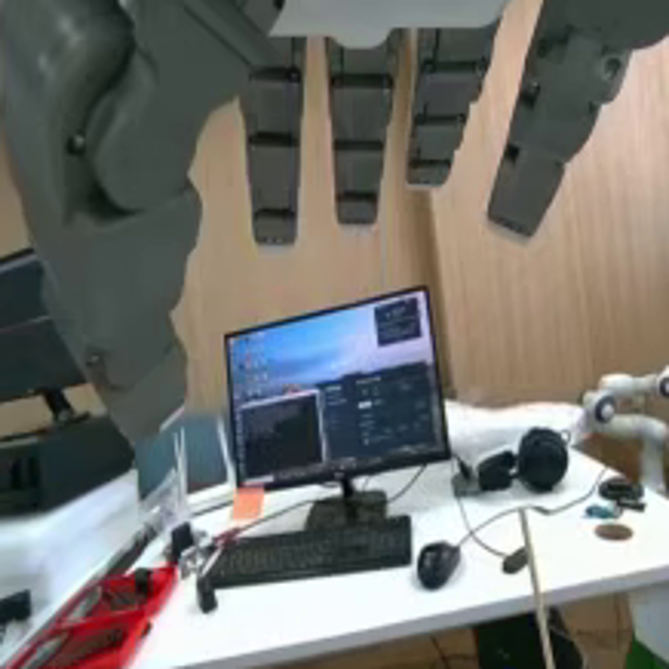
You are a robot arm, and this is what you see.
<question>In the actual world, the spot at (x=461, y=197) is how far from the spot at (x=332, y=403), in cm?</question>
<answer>180.9 cm</answer>
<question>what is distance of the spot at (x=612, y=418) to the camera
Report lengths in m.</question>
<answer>2.253 m</answer>
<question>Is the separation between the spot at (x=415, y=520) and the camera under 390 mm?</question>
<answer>No</answer>
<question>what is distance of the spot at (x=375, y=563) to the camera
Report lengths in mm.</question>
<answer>800 mm</answer>
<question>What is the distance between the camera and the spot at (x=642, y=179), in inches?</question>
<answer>102.0 in</answer>
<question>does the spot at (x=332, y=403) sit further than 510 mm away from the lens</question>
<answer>Yes</answer>
